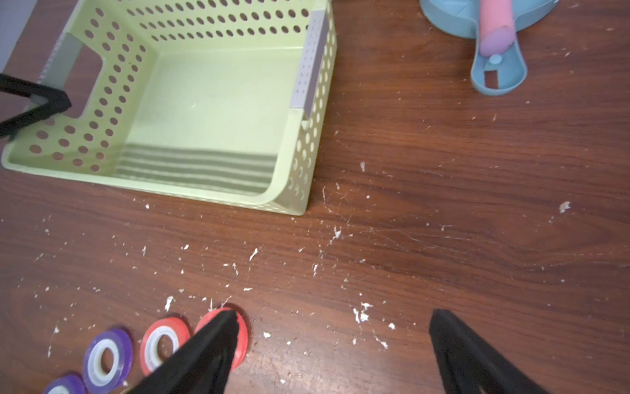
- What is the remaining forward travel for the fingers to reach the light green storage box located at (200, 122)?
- around 9.2 inches
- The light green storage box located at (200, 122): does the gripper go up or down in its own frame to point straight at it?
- up
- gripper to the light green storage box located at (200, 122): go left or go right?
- left
